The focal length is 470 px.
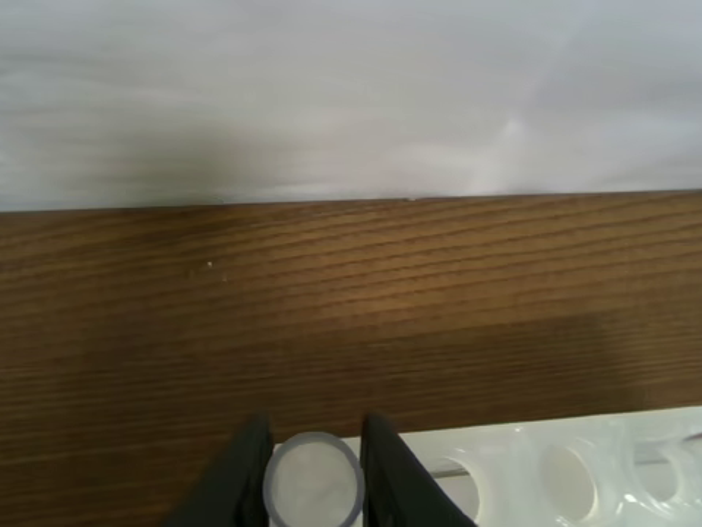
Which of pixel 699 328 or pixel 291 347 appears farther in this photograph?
pixel 699 328

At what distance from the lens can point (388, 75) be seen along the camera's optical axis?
0.204 metres

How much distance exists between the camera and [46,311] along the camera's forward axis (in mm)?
214

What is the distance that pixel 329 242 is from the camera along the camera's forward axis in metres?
0.258

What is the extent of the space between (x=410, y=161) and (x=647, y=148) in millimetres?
136

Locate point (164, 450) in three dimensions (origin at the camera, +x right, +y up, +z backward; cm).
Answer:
(-7.9, -7.9, -19.3)

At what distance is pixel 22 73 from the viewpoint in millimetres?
175

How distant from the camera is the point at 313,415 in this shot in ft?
0.690

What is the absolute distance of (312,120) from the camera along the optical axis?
22.0cm

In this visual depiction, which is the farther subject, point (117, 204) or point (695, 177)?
point (695, 177)

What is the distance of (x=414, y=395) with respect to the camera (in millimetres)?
222

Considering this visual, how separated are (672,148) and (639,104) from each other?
0.177 ft

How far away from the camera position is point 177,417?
0.657 feet

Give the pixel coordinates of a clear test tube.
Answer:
[315,495]

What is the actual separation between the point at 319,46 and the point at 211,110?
5.6 cm

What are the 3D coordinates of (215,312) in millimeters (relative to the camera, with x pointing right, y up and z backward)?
(-67, -24, -227)

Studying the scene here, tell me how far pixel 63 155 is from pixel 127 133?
3.6cm

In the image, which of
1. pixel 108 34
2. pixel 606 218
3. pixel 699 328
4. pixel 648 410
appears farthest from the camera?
pixel 606 218
